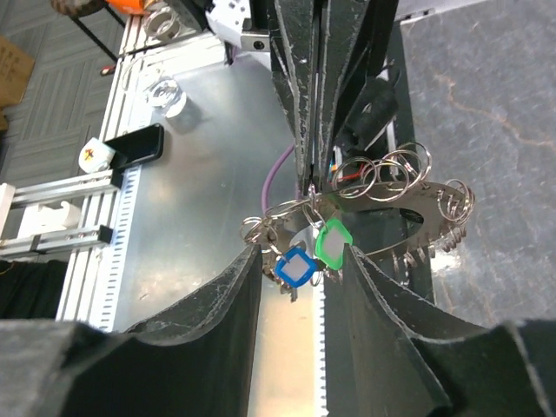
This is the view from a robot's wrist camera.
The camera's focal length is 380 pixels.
Which would the camera see as farther away: the spot at x=497, y=184 or the spot at x=67, y=314?
The spot at x=67, y=314
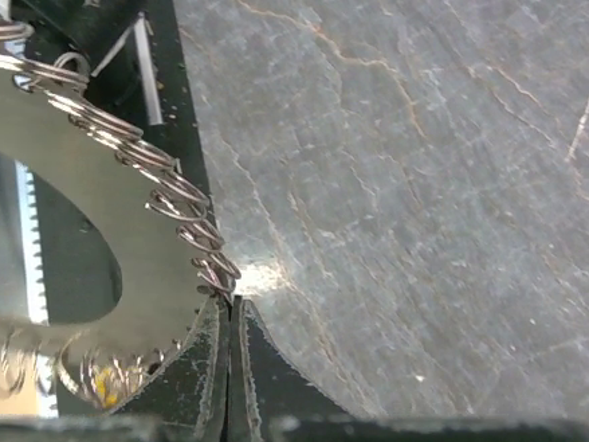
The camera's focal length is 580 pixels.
Which would the camera see as farther away: the spot at x=450, y=83 or the spot at x=82, y=245?
The spot at x=450, y=83
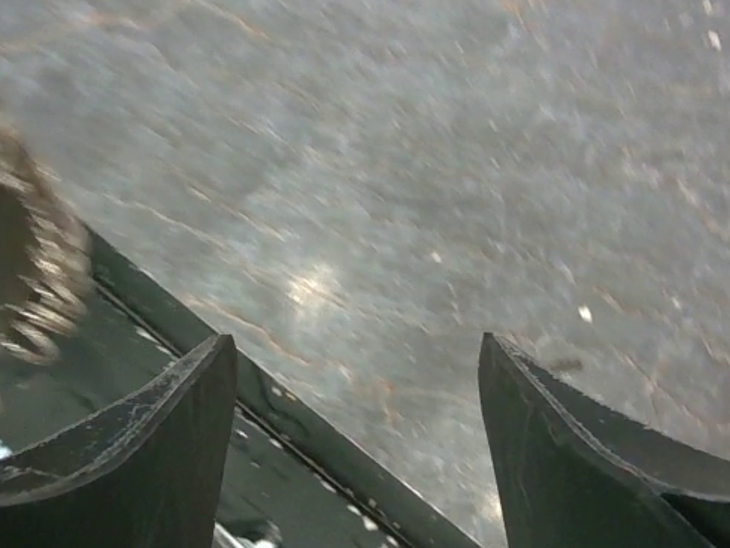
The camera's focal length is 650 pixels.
Which would the camera see as farther away: the spot at x=668, y=453 or the spot at x=654, y=327?
The spot at x=654, y=327
